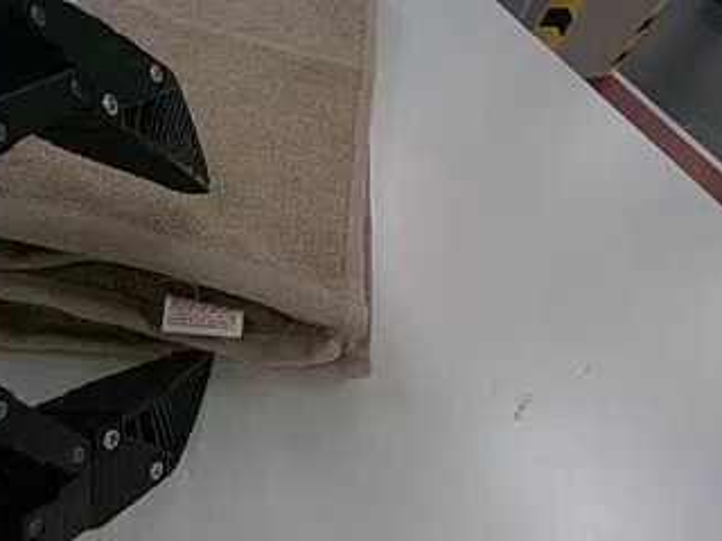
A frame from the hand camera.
(1) What is the distance between point column 682, row 465 and the small white label seen at column 201, row 318, measured point to point in cm? Answer in a sentence.
Solution: It's about 23.9 cm.
(2) Is the gap between the camera and point column 459, row 429 smaller than 30 cm? True or false?
Solution: True.
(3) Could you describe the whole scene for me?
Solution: A folded brown towel lies on a white surface with a few dark scuff marks, and a small white tag shows between its folds. Two black gripper fingers reach in from the left, one over the towel and one near its lower edge. In the top right corner, past the edge of the surface, there are yellow and black markings and a reddish strip.
(4) Give me the direct distance from point column 459, row 429 to point column 678, row 409. Use cm. Tell me briefly.
Solution: Roughly 13.7 cm.
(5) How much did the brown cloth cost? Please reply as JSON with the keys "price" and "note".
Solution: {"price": null, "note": "The price can't be told from the photo."}
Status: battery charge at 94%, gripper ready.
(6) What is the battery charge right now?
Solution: It's at 94%.
(7) From this vantage point, how far off is the small white label seen at column 201, row 318 in cm? Tell me briefly.
Solution: Looks like 18.6 cm.
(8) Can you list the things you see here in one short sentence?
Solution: I see a folded brown towel with a small tag, two black gripper fingers, a white tabletop, and some floor with yellow and black markings nearby.
